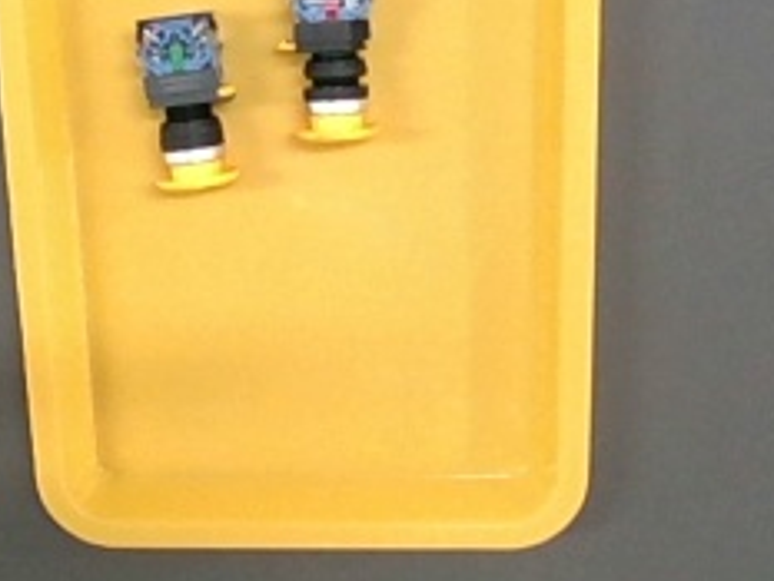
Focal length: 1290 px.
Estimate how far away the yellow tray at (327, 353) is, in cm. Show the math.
True size: about 26.4 cm
Edges: (11, 185), (592, 185)
Apparent size = 592 - 11 = 581 px
Depth = focal length * true size / apparent size = 1290 * 26.4 / 581 = 58.6 cm
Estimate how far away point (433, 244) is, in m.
0.609
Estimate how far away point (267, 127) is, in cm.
60.3
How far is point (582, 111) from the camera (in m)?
0.560
